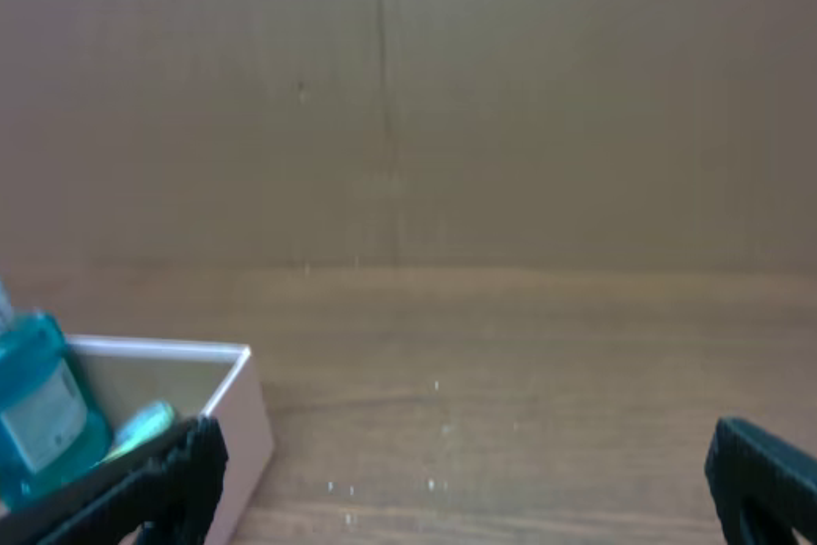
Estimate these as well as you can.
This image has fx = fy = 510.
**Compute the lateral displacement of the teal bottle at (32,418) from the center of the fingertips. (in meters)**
Approximately 0.28 m to the left.

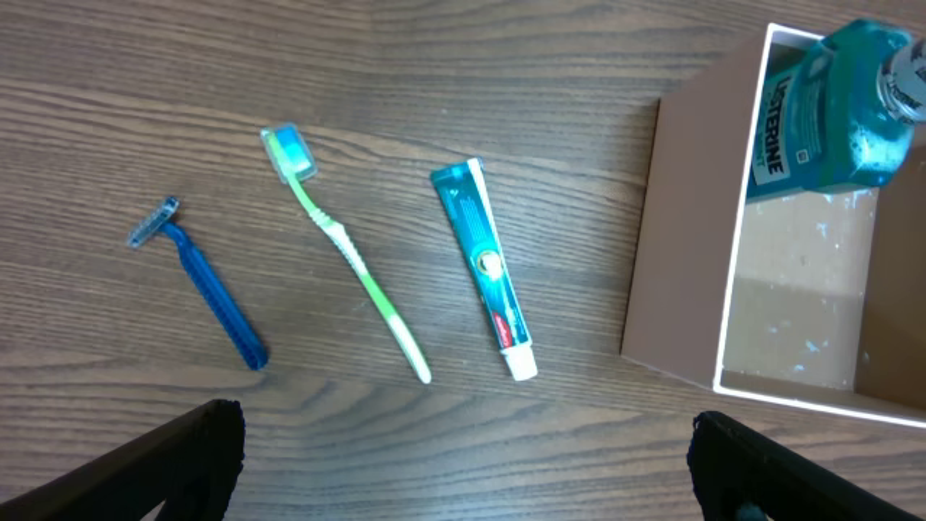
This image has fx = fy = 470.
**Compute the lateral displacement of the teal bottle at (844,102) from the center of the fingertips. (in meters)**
Approximately 0.17 m to the right.

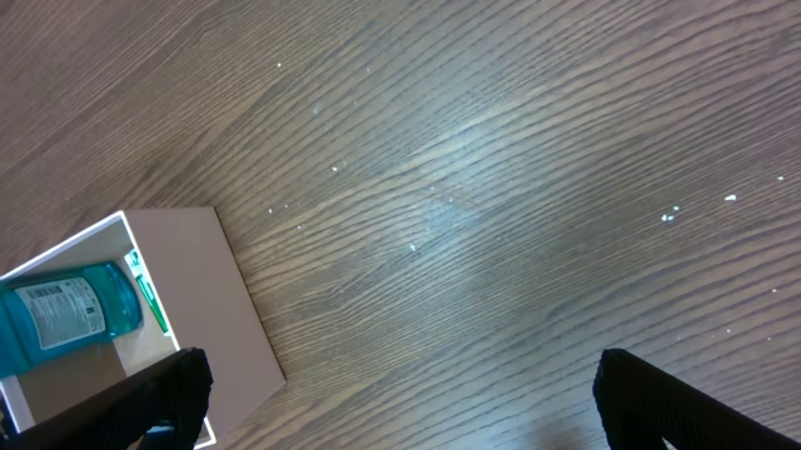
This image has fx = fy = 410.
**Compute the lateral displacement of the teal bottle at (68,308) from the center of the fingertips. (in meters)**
Approximately 0.30 m to the left.

